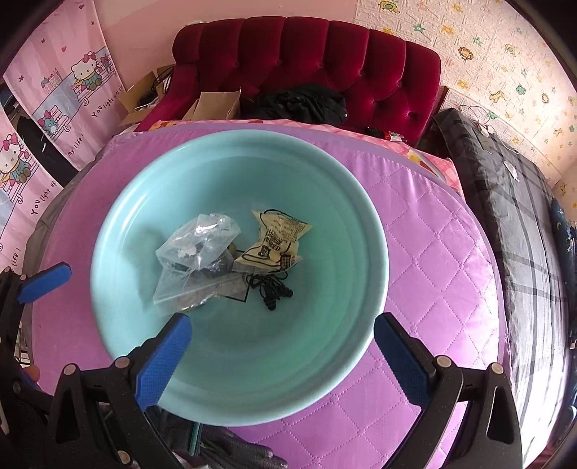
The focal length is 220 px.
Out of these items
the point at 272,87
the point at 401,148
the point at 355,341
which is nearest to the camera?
the point at 355,341

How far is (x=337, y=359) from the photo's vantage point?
0.137 metres

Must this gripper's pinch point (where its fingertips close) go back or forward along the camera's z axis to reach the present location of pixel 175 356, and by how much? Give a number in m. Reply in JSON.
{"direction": "back", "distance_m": 0.042}

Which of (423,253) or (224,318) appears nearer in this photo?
(224,318)

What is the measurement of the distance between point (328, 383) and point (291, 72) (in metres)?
1.029

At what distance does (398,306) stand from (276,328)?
14.3 centimetres

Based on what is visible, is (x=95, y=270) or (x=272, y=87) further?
(x=272, y=87)

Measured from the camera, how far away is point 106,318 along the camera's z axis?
14.2cm

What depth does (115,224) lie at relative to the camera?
17.9 cm

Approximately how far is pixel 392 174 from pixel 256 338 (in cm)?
30.3

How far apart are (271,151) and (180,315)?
0.608 feet

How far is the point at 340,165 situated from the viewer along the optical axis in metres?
0.192

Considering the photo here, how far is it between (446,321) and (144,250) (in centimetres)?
37.9

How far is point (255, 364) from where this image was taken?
19.5cm

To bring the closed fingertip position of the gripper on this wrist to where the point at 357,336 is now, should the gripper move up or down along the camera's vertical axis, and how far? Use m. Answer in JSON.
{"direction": "down", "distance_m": 0.024}

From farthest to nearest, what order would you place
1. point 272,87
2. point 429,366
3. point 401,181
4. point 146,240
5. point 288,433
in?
1. point 272,87
2. point 401,181
3. point 146,240
4. point 288,433
5. point 429,366

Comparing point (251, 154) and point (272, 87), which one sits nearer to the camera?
point (251, 154)

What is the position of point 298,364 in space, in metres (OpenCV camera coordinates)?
(0.011, 0.092, 0.162)

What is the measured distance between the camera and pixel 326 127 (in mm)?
385

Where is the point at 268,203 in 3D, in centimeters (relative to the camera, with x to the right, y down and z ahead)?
(-2.0, -5.6, 25.9)

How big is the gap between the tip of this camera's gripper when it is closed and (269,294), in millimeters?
107

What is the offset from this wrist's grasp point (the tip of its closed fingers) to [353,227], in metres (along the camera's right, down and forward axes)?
(0.059, -0.057, 0.058)

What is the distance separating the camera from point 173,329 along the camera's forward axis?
9.0cm

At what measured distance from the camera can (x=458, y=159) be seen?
0.725 metres

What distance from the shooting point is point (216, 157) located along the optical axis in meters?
0.227

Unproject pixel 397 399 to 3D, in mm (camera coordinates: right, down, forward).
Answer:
(129, 171, 187)

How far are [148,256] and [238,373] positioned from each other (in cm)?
16.5
